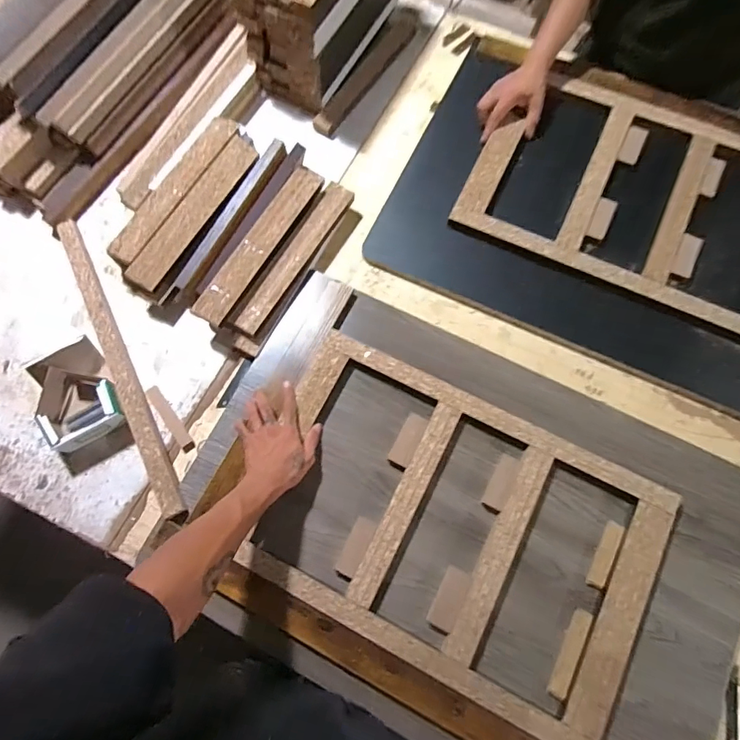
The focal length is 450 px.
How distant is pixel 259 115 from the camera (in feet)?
2.786

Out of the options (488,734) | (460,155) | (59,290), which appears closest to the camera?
(488,734)

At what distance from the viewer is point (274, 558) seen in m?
0.612

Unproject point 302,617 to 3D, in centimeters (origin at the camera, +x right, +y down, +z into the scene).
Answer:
(-9.2, 33.6, 59.2)

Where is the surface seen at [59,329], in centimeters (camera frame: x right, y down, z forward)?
(-50.7, -6.5, 71.3)

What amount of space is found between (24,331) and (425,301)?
65.8 centimetres

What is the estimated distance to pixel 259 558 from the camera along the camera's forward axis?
610mm

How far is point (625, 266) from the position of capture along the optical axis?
76.4 centimetres

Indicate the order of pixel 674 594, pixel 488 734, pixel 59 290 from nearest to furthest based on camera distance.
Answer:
pixel 488 734 < pixel 674 594 < pixel 59 290

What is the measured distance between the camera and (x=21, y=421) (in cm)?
66.8

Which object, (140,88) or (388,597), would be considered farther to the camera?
(140,88)

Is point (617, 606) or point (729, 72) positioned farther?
point (729, 72)

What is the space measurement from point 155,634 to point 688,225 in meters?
0.939

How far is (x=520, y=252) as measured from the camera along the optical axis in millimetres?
777

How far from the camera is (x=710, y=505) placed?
660 millimetres

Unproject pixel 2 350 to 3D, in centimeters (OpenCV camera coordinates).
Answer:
(-58.8, -3.1, 69.4)

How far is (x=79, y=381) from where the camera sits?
69.4 cm

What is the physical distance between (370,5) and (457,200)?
1.296 ft

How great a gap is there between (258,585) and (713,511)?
656 mm

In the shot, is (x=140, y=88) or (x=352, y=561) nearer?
(x=352, y=561)

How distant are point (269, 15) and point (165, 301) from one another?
49.0 cm

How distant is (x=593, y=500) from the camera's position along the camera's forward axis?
2.152 ft

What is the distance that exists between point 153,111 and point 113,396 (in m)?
0.536
